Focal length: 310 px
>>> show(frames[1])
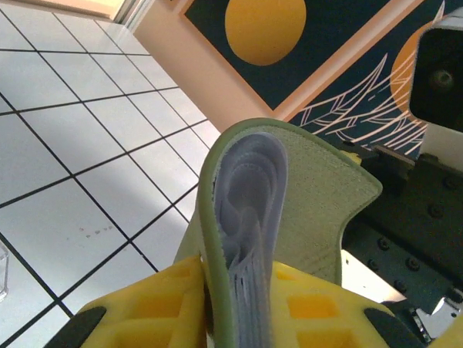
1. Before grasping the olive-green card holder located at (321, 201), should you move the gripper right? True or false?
True.
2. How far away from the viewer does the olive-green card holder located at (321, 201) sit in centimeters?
14 centimeters.
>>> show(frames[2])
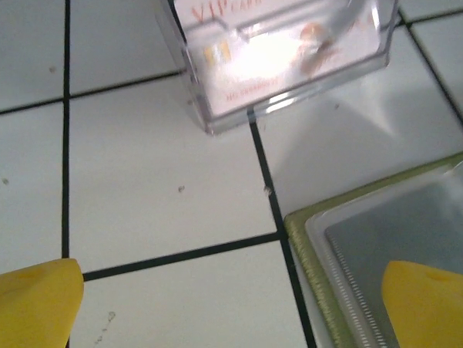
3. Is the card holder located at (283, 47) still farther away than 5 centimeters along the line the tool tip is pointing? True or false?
True.
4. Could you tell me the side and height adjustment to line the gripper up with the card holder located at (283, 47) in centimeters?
2 centimeters right and 6 centimeters up.
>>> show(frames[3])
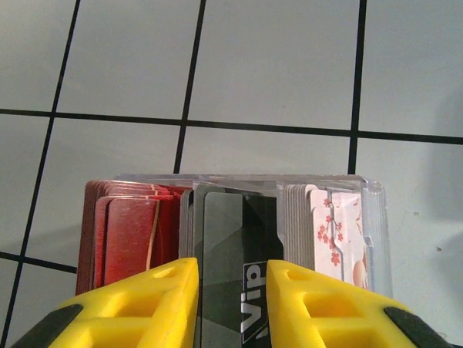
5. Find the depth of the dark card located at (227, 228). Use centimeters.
12 centimeters.
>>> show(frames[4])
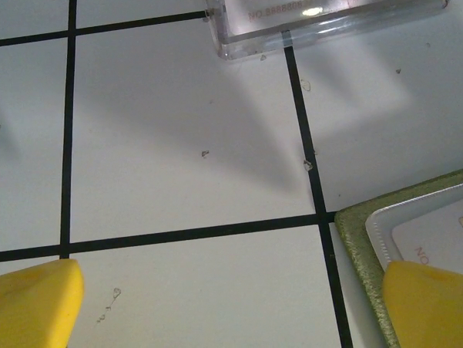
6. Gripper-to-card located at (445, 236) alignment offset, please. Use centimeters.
8 centimeters right and 0 centimeters up.
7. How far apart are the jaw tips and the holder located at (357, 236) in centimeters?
5 centimeters.
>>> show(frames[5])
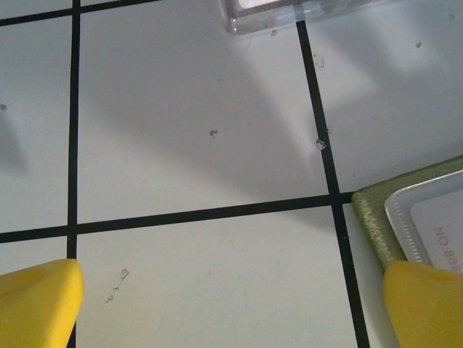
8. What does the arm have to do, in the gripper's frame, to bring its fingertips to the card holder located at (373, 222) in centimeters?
5 centimeters right, 1 centimeter up and 2 centimeters forward.
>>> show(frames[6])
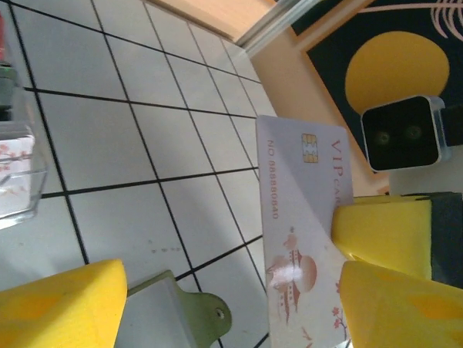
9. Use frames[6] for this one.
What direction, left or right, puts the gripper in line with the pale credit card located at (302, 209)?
Right.
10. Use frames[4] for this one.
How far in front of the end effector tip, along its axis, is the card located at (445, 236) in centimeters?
2 centimeters.
